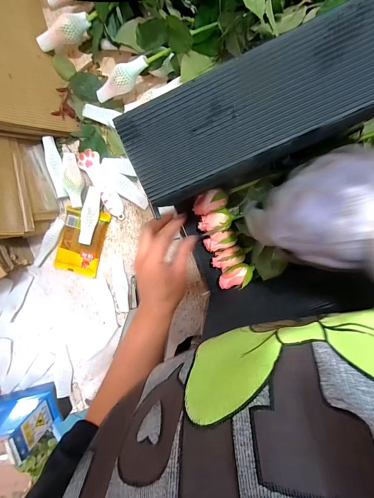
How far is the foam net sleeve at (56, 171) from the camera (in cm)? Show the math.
Endpoints: (49, 136), (60, 198)
True size: about 9.9 cm
Apparent size = sqrt((60 - 49)^2 + (198 - 136)^2) = 63 px
Focal length: about 260 px
Depth = focal length * true size / apparent size = 260 * 9.9 / 63 = 40.9 cm
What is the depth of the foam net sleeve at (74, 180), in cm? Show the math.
Endpoints: (67, 152), (79, 208)
True size: about 9.0 cm
Apparent size = sqrt((79 - 67)^2 + (208 - 152)^2) = 57 px
Depth = focal length * true size / apparent size = 260 * 9.0 / 57 = 41.1 cm
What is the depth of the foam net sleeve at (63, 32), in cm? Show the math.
Endpoints: (36, 38), (90, 24)
True size: about 8.0 cm
Apparent size = sqrt((90 - 36)^2 + (38 - 24)^2) = 56 px
Depth = focal length * true size / apparent size = 260 * 8.0 / 56 = 37.1 cm
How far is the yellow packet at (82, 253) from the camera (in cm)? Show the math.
Endpoints: (102, 210), (85, 276)
True size: about 11.2 cm
Apparent size = sqrt((102 - 85)^2 + (276 - 210)^2) = 68 px
Depth = focal length * true size / apparent size = 260 * 11.2 / 68 = 42.8 cm
